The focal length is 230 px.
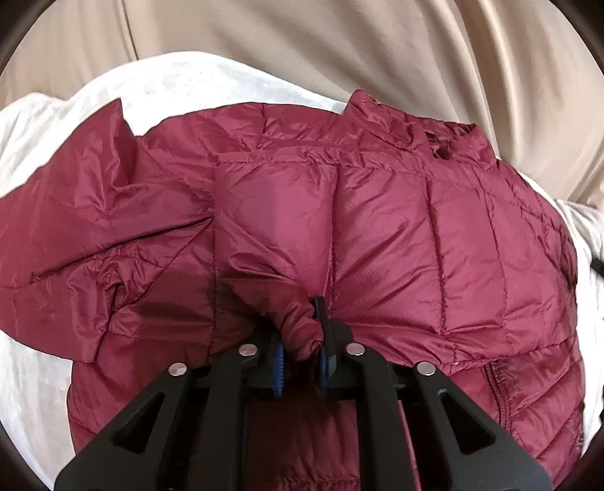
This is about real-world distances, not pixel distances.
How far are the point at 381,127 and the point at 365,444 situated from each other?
0.217m

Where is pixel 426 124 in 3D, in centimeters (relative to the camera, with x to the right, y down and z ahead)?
(12.8, -12.6, 18.7)

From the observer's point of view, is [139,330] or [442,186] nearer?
[139,330]

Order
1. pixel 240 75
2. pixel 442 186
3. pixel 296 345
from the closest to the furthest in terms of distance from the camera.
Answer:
1. pixel 296 345
2. pixel 442 186
3. pixel 240 75

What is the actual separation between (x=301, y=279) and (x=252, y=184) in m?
0.056

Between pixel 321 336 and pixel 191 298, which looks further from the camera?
pixel 191 298

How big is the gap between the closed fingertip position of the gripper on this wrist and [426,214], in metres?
0.098

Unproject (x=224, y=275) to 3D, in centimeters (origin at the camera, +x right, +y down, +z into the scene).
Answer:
(-3.6, 1.3, 10.8)

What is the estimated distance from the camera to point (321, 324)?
0.086 meters

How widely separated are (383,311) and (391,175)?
0.273 ft

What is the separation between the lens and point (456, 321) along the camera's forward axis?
0.373 feet

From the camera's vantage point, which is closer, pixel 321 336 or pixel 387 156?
pixel 321 336

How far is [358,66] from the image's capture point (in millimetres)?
219

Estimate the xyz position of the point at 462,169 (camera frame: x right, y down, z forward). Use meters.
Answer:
(0.132, -0.064, 0.149)

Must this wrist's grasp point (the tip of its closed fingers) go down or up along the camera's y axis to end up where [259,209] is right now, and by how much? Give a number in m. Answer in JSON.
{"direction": "up", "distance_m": 0.054}

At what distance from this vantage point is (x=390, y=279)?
0.388ft

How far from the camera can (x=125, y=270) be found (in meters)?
0.102

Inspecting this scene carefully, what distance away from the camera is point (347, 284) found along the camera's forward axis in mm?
119

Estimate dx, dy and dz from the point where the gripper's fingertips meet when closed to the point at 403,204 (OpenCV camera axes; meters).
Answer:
(0.063, -0.061, 0.001)

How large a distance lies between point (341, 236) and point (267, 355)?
74mm

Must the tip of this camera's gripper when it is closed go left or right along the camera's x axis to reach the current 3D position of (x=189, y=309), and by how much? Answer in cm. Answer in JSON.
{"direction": "left", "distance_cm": 5.6}

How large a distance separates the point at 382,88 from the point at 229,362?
32.6 centimetres

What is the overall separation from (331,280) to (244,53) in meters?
0.261

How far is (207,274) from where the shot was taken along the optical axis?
4.49 inches

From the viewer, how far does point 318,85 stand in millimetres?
211

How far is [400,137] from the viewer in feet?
0.573

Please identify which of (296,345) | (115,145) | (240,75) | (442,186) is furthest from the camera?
(240,75)
